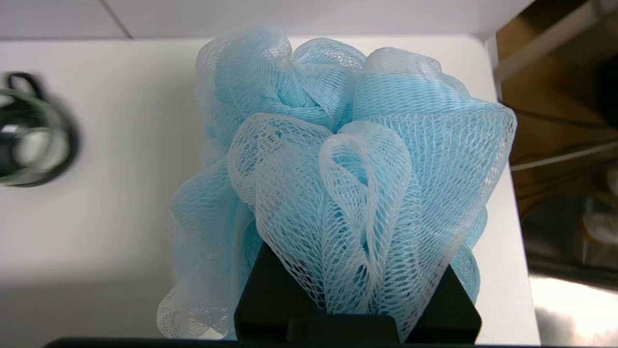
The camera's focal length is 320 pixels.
From the viewpoint of this photo, pixel (x=161, y=128) is 32.6 centimetres away.
From the viewpoint of this photo, pixel (x=128, y=35) is 32.4 centimetres away.
From the viewpoint of this photo, pixel (x=512, y=204) is 37.2 centimetres away.
From the viewpoint of this photo, pixel (x=456, y=55) is 39.9 centimetres away.
From the viewpoint of this photo, pixel (x=175, y=65) is 34.0 centimetres away.
